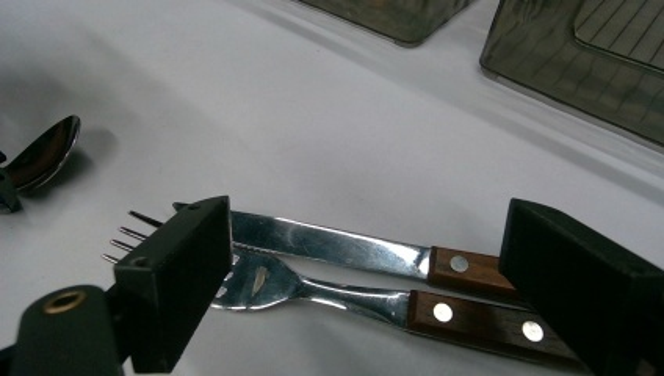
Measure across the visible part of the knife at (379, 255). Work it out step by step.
True size ≈ 1.3 cm
Endpoints: (376, 272), (382, 240)
Apparent size = √((382 − 376)² + (272 − 240)²) = 33 px
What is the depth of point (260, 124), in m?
0.176
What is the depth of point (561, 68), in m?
0.158
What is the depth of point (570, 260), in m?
0.069
